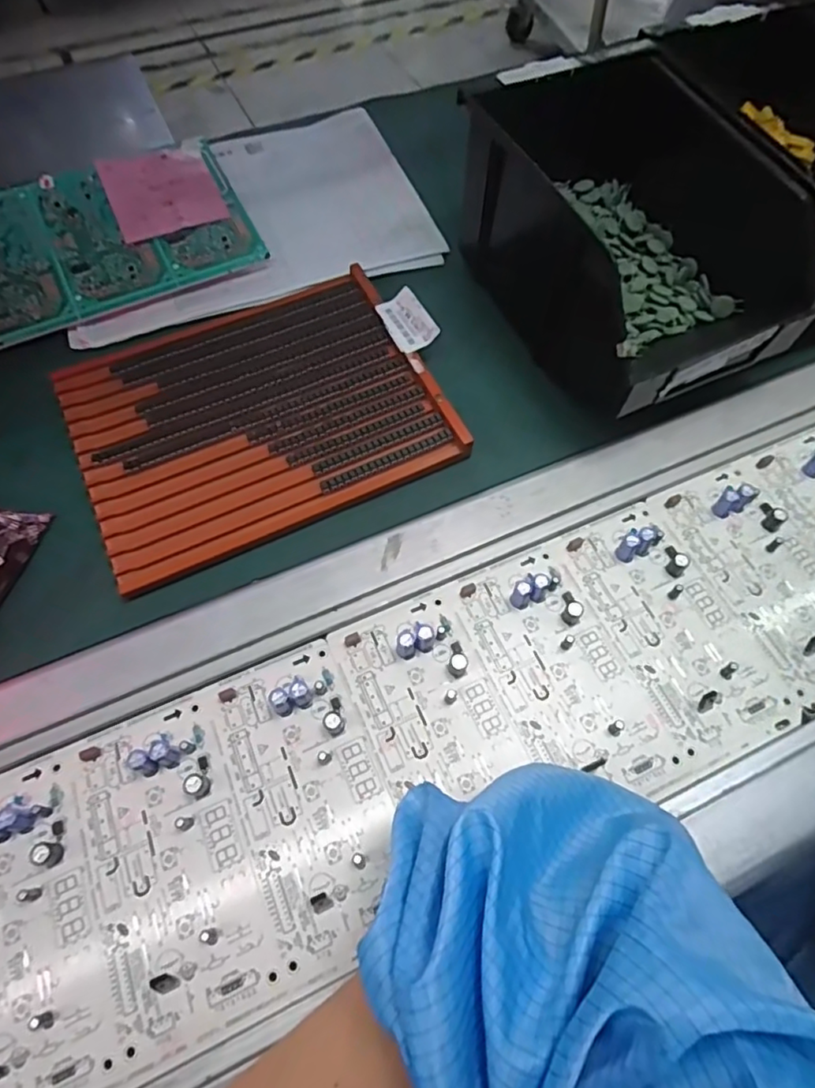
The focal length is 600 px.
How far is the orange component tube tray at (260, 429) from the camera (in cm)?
41.8
